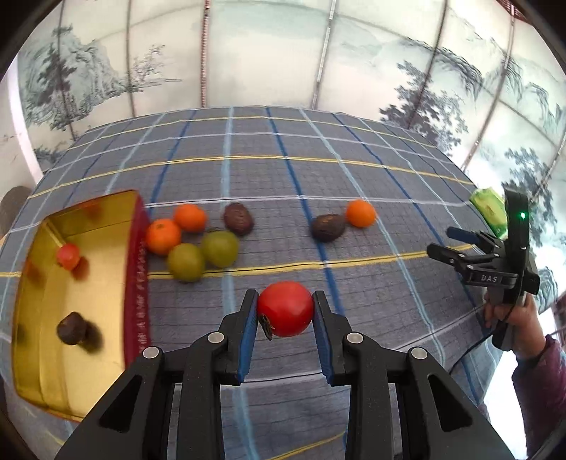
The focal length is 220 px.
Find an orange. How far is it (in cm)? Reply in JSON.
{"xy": [360, 213], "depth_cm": 25.5}
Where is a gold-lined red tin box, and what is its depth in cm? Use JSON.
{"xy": [136, 283], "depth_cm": 15.4}
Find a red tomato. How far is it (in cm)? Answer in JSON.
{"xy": [285, 313], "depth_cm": 10.0}
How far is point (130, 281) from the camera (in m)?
0.142
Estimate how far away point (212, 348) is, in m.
0.069
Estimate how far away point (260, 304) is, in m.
0.106
